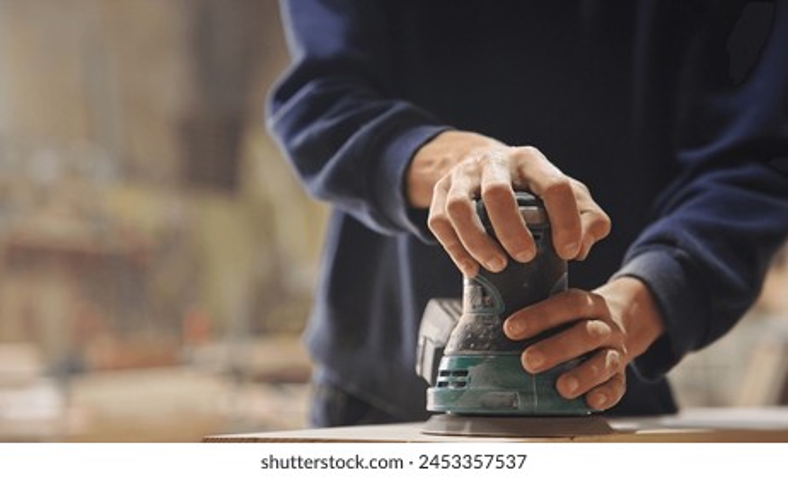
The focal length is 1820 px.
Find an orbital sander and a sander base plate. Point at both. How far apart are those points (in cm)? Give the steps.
Orbital sander: at (493, 356), depth ≈ 118.3 cm
Sander base plate: at (517, 426), depth ≈ 118.1 cm
Difference in the image plane ≈ 4.8 cm
Depth difference = 118.3 - 118.1 = 0.2 cm
Straight-line distance = √(difference in the image plane² + depth difference²) = √(4.8² + 0.2²) = 4.8 cm
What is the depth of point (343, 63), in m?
1.429
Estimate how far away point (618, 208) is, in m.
1.410
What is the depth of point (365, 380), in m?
1.480
